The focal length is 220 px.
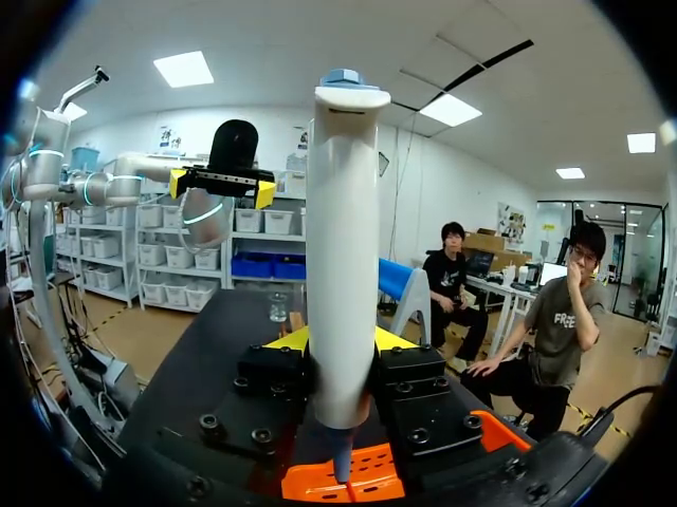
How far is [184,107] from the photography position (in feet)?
6.648

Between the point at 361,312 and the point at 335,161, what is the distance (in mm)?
49

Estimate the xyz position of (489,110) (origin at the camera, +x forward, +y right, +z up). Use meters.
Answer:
(1.815, 1.705, 1.599)

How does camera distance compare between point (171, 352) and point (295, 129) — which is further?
point (295, 129)

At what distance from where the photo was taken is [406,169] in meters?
2.997

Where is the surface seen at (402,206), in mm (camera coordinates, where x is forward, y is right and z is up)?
(3032, 838, 577)

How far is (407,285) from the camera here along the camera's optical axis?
1.326ft

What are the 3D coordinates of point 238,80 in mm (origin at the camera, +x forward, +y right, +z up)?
(1730, -1136, 1819)

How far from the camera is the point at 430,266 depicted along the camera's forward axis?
184.8cm

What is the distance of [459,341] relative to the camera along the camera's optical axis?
2.028 metres

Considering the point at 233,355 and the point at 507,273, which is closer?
the point at 233,355

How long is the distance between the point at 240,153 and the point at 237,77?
2.406 metres

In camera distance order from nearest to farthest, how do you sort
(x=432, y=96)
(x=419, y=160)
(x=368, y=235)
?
(x=368, y=235) → (x=432, y=96) → (x=419, y=160)

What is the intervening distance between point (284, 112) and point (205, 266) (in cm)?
210.8

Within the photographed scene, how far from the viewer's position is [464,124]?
234.4cm

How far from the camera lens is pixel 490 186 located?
11.455 feet

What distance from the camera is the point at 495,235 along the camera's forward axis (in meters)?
3.602

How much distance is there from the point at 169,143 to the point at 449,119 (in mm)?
3701

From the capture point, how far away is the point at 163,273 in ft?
6.887

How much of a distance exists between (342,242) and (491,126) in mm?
3302

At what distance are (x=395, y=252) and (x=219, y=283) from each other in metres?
2.313

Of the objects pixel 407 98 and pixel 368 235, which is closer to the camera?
pixel 368 235

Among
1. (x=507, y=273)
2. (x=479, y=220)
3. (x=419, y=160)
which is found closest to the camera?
(x=507, y=273)
